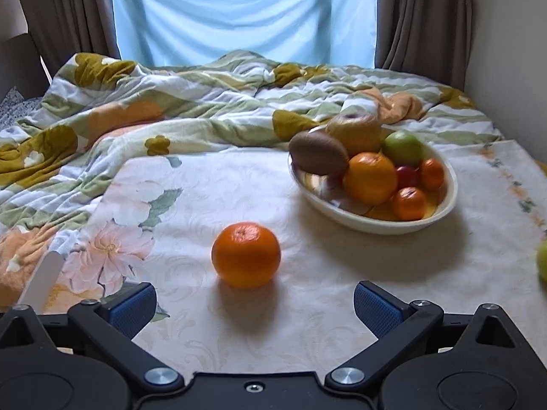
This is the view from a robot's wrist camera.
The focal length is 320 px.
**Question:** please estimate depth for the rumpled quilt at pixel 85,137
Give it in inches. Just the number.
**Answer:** 32.4

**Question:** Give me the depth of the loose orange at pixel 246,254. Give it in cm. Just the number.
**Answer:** 23.8

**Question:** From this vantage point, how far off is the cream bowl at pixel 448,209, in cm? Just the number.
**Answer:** 26.2

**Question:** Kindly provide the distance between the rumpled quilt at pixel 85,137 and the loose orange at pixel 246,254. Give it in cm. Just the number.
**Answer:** 80.8

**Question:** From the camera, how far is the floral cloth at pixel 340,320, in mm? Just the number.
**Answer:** 230

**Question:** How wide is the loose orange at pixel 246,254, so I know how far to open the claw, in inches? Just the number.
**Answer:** 2.2

